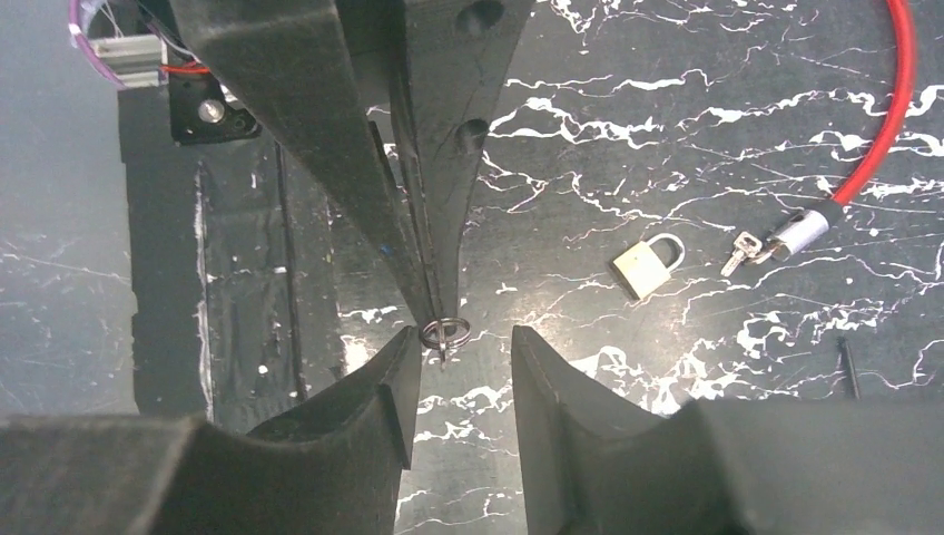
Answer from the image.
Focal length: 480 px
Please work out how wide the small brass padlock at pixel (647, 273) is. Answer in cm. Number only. 3.6
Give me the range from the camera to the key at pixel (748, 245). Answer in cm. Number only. 38.9
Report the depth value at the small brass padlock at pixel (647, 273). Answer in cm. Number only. 37.5
